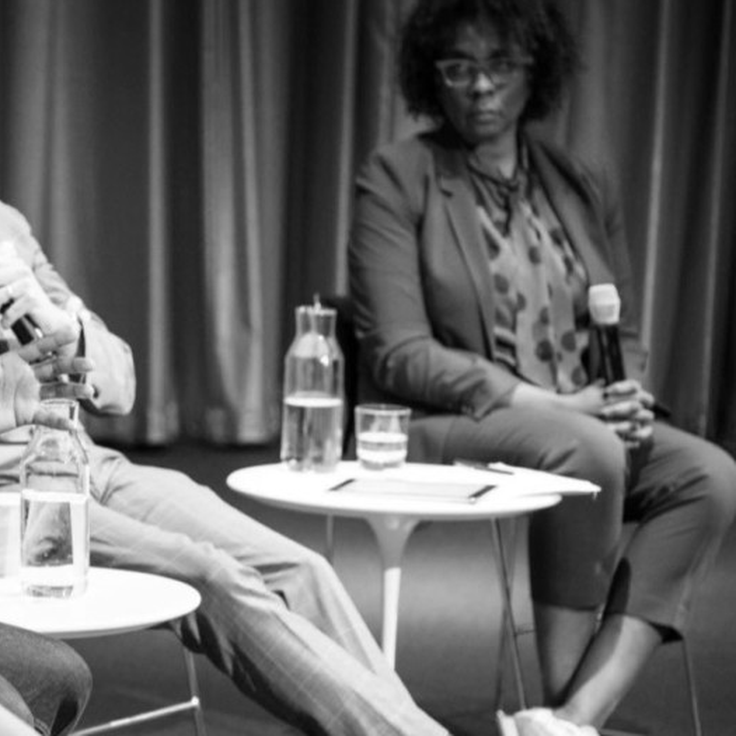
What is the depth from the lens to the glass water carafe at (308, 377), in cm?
658.2
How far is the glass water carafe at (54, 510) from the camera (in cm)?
467.2
